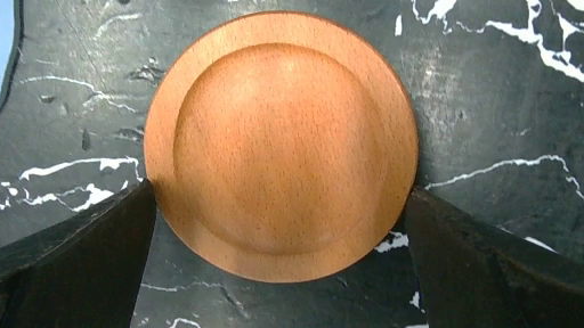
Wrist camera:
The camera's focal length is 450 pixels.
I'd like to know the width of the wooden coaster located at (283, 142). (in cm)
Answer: 8.5 cm.
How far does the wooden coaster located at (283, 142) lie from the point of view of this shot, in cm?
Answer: 14.0 cm.
